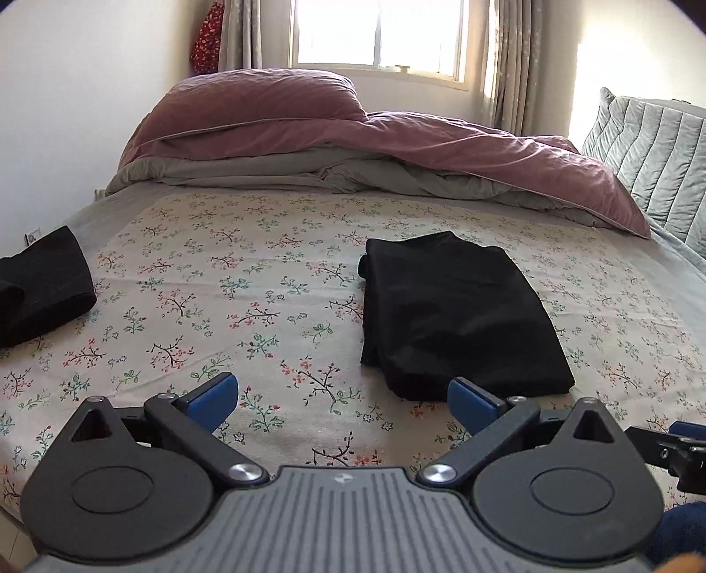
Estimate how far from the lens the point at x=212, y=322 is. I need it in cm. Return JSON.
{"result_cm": 33.4}

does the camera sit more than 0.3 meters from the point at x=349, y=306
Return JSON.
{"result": true}

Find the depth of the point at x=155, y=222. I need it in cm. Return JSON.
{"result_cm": 53.7}

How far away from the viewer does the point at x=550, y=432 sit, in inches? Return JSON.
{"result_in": 3.1}

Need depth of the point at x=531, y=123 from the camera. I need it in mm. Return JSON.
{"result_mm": 2041}

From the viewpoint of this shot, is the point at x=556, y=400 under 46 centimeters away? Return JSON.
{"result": true}

